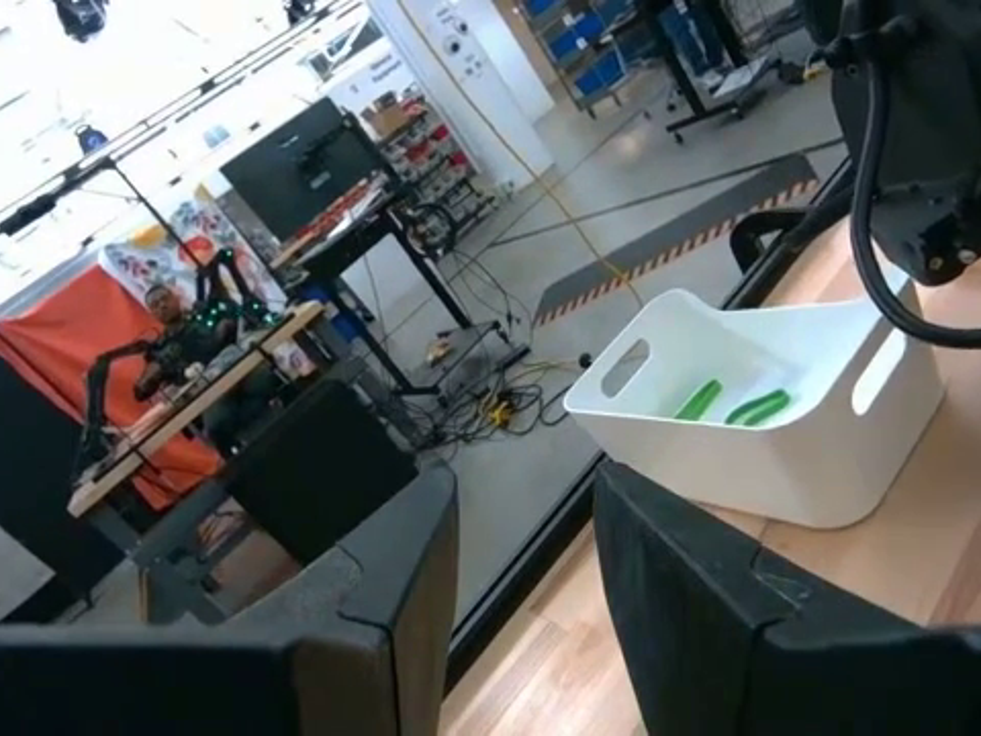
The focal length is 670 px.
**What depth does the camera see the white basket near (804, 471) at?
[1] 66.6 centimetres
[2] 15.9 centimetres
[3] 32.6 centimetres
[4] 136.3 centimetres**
[3]

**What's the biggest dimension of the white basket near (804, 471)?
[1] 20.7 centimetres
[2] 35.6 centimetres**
[1]

